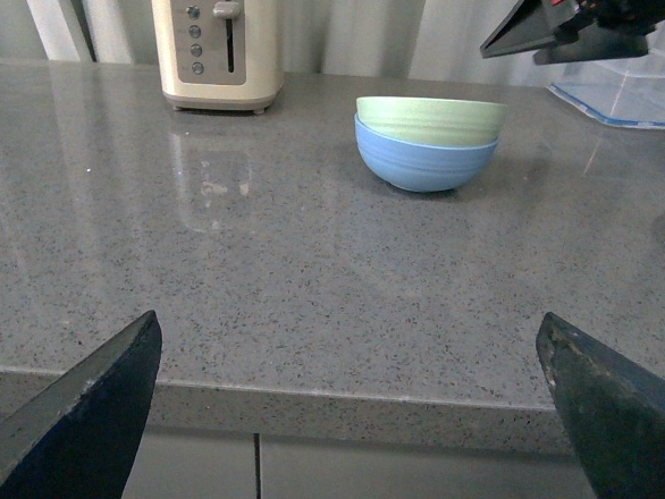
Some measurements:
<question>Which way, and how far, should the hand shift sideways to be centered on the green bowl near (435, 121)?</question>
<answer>Right 0.100 m.</answer>
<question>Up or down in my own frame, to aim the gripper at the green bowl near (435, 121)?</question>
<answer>Down.</answer>
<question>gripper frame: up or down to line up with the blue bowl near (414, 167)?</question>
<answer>Down.</answer>
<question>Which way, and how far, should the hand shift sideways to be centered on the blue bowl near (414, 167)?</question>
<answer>Right 0.085 m.</answer>
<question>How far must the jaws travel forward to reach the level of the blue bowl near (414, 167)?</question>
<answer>Approximately 0.278 m.</answer>
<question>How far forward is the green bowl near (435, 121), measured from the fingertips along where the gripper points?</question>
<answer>Approximately 0.287 m.</answer>
